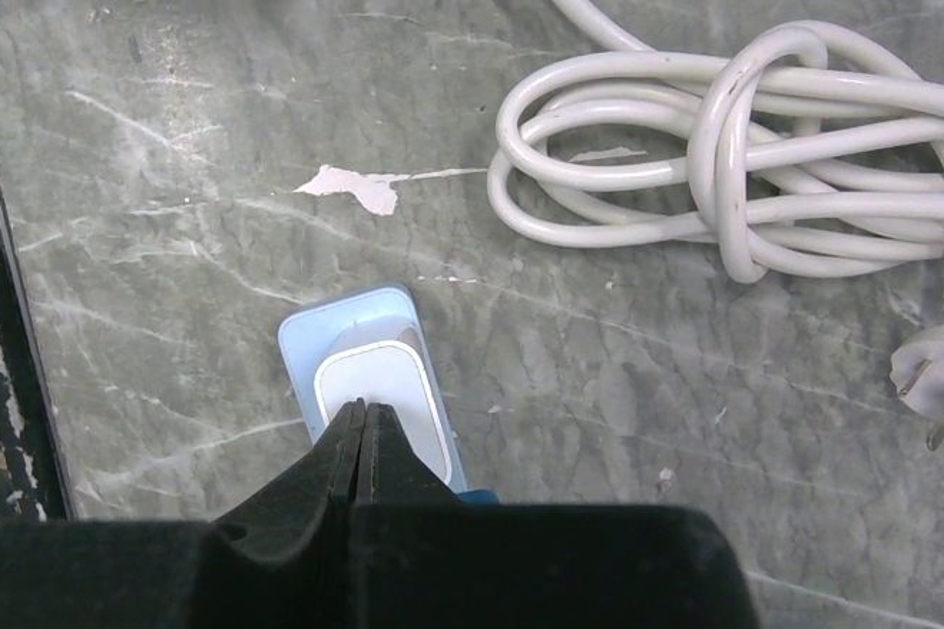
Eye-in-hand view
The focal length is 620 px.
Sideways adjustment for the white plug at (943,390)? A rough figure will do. Right 0.17 metres
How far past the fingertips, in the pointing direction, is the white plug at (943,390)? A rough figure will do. 0.03 metres
